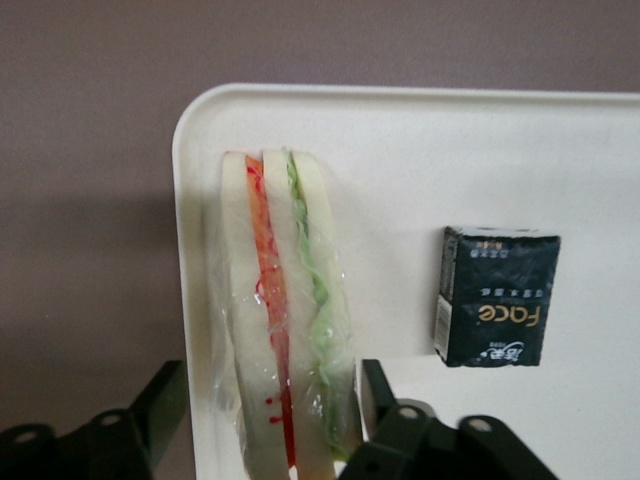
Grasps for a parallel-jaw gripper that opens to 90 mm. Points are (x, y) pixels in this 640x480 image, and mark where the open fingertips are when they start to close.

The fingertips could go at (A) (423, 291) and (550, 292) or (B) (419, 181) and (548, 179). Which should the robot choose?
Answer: A

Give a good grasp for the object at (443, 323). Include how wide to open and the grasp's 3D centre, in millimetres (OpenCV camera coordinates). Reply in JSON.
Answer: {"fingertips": [[418, 256], [557, 282]], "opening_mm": 84, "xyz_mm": [95, 14, 220]}

